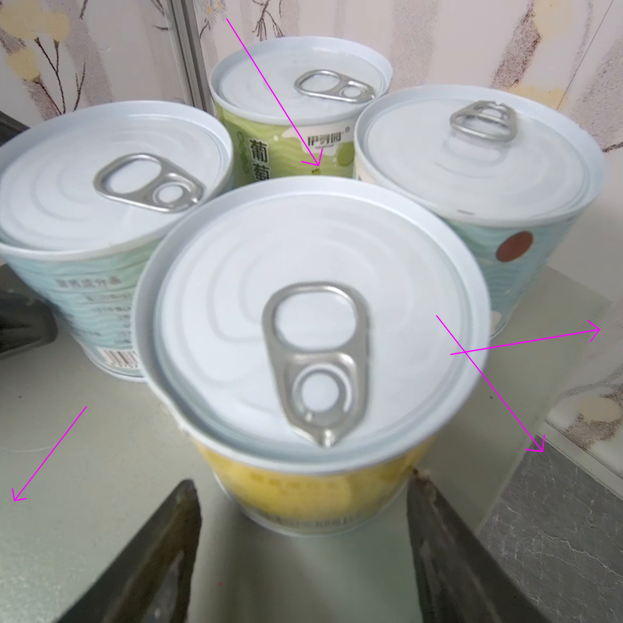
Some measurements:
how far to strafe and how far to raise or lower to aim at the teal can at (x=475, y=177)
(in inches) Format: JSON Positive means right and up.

{"right_in": 2.1, "up_in": 2.8}

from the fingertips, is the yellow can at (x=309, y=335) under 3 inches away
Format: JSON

{"estimate": true}

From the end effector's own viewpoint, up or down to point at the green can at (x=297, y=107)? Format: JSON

{"estimate": "up"}

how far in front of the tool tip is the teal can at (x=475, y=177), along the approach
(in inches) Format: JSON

{"estimate_in": 1.9}

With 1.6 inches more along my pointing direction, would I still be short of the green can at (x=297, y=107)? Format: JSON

{"estimate": true}

